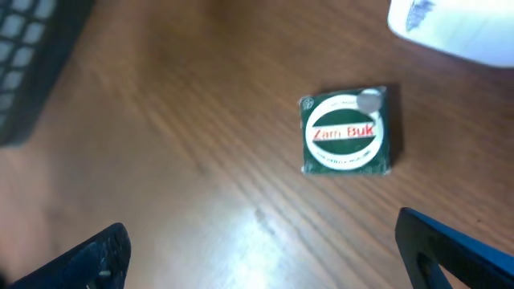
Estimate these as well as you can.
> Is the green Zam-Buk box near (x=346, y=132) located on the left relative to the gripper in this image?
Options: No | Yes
No
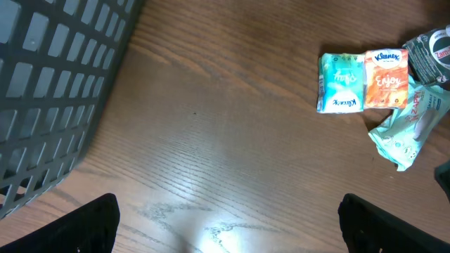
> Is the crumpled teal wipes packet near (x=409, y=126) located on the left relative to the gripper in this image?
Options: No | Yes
No
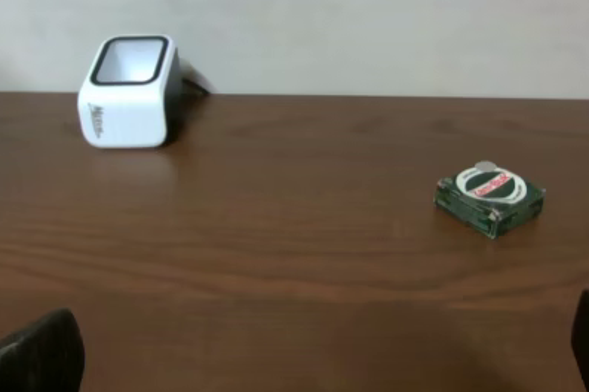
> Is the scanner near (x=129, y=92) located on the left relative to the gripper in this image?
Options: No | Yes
Yes
